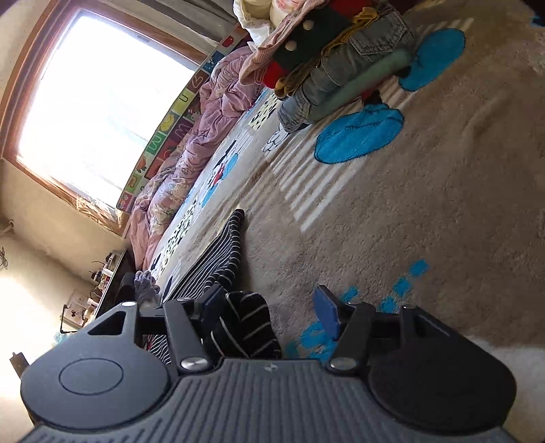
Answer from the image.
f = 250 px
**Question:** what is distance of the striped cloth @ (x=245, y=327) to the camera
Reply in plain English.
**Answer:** Its depth is about 0.152 m.

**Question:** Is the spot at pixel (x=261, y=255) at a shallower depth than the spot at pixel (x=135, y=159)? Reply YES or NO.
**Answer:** YES

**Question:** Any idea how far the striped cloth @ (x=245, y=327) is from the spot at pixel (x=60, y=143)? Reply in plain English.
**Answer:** approx 2.293 m

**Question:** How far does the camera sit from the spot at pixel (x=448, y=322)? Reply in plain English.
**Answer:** 0.084 m or so.

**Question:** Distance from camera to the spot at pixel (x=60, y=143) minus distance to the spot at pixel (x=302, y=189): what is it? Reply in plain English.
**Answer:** Estimated 1.214 m.

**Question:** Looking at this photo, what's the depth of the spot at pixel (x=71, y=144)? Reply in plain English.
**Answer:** It's about 1.513 m away.

